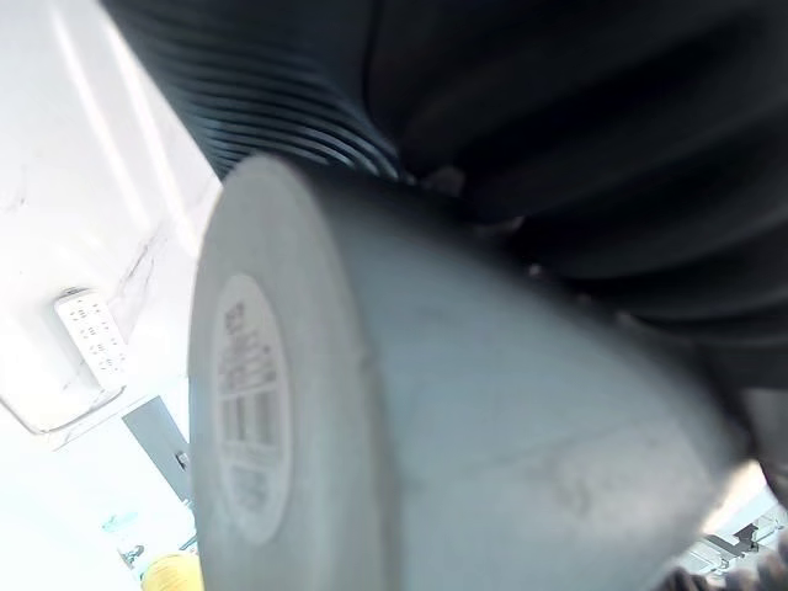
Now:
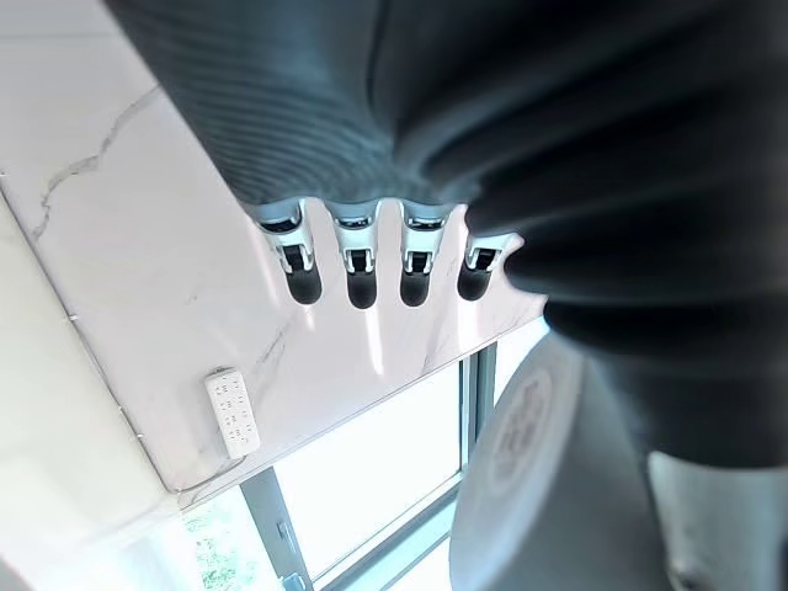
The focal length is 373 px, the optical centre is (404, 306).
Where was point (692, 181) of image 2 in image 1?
on the gripper
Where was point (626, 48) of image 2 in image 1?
on the gripper
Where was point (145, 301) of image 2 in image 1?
out of view
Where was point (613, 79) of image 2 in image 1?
on the gripper
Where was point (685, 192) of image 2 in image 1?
on the gripper
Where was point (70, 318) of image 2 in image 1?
out of view
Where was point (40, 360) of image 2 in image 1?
out of view
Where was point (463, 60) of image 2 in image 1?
on the gripper
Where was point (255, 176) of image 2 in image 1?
on the gripper
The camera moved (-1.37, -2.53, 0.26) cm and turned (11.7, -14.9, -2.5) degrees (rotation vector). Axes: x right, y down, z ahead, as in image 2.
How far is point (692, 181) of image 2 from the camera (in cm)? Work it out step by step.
Match in image 1: it moves with the camera, so can't triangulate
Estimated depth ≈ 4.5 cm
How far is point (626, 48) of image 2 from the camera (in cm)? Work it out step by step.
Match in image 1: it moves with the camera, so can't triangulate
Estimated depth ≈ 4.0 cm
